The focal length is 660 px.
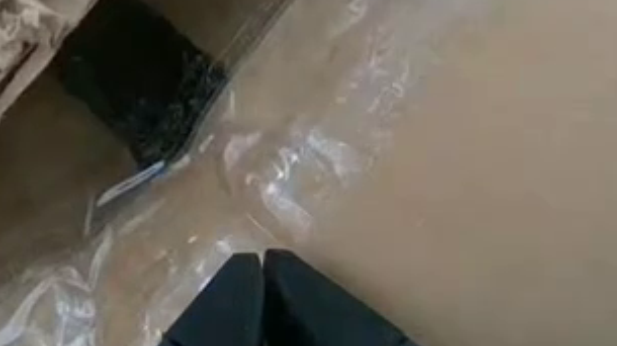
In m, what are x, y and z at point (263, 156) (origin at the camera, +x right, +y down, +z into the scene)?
(-0.008, -0.003, 0.112)

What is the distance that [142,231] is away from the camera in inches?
4.51

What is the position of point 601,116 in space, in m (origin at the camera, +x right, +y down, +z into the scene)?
(0.040, -0.008, 0.099)

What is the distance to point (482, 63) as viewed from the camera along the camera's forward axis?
0.348ft

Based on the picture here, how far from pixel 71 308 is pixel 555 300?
0.256 ft

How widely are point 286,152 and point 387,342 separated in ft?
0.14

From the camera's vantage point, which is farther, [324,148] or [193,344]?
[324,148]

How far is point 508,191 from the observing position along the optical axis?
9.9 centimetres

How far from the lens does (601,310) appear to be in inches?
3.62

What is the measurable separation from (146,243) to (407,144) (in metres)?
0.05

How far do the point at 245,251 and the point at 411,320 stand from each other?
0.03m

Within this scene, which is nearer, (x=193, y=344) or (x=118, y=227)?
(x=193, y=344)

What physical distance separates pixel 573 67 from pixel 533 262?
29 mm

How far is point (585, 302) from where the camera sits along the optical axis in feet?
0.30

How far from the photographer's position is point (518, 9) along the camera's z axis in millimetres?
107

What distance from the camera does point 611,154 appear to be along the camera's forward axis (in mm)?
97

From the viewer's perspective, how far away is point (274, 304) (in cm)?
9.1

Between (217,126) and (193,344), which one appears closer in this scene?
(193,344)

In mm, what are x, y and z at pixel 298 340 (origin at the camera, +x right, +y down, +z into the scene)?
(-2, 21, 82)

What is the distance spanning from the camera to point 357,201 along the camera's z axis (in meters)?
0.10

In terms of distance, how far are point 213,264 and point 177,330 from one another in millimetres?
34
